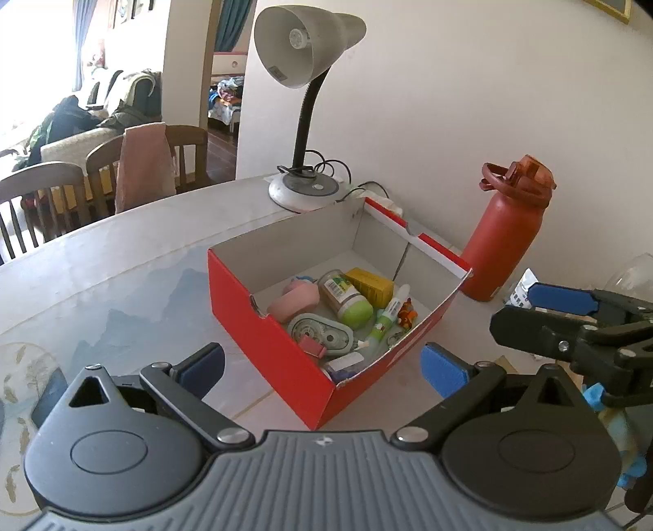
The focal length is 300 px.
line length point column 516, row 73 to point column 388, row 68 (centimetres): 31.3
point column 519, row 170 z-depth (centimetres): 37.7
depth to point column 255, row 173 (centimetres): 111.3
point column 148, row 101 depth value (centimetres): 145.9
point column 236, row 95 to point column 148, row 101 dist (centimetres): 163.5
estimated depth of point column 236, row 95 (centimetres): 284.1
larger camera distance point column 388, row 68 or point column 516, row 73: point column 388, row 68
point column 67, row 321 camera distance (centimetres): 31.0
